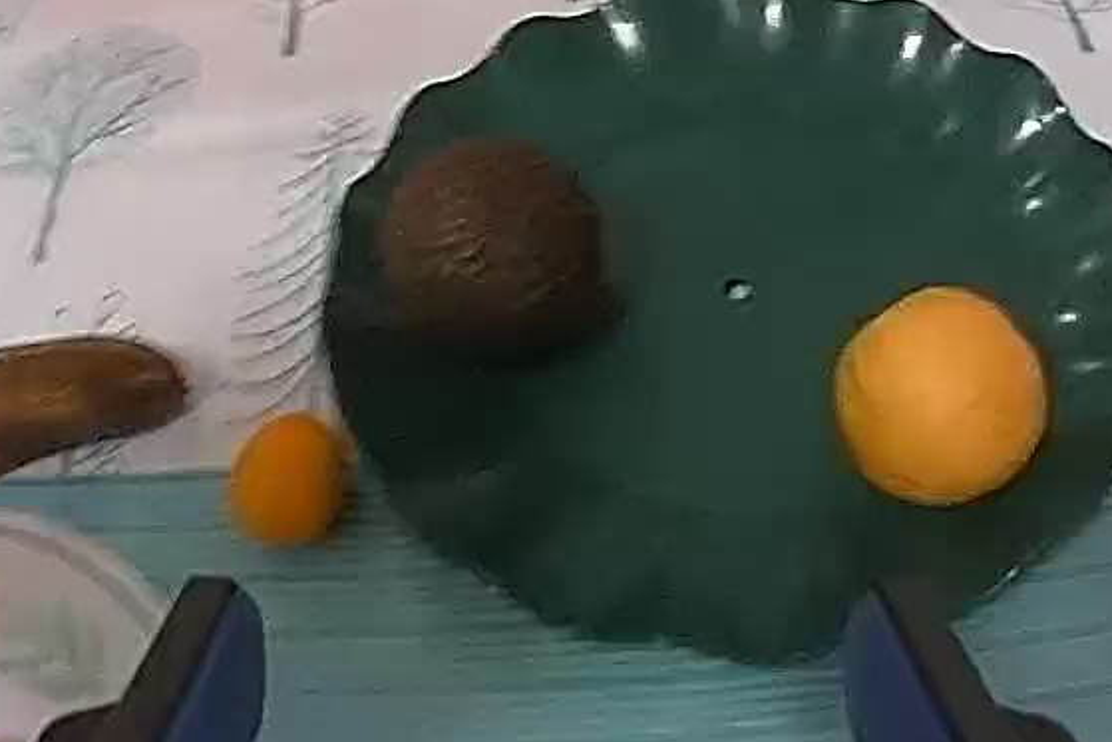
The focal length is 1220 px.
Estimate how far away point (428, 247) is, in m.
0.32
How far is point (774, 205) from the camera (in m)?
0.37
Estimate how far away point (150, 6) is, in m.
0.49
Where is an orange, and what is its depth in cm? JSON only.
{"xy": [943, 394], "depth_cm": 27.6}
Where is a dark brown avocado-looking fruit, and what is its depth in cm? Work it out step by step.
Pixel: (492, 245)
Edges: (377, 262), (603, 237)
Apparent span = sqrt((603 - 377)^2 + (262 - 237)^2) = 227 px
Real span: about 6.0 cm
Distance from the camera = focal length * real span / apparent span = 1220 * 6.0 / 227 = 32.2 cm
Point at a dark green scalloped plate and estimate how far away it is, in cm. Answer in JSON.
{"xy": [969, 130], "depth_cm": 36.8}
